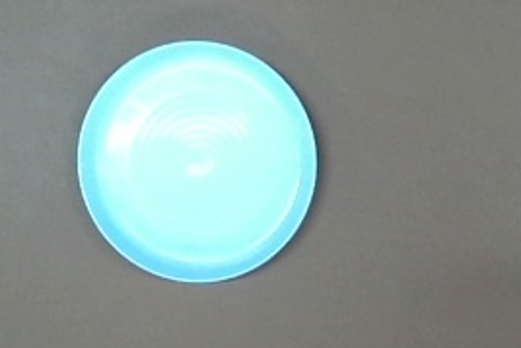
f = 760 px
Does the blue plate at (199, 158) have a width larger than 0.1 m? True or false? true
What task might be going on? Possibly picking up or placing tableware.
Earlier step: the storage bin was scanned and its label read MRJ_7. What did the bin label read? The bin label read MRJ_7.
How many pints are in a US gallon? 8 pints
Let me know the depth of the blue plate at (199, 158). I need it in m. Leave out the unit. 0.592
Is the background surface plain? Yes, the background is a plain, dark greyish surface.
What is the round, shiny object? It looks like a plate.
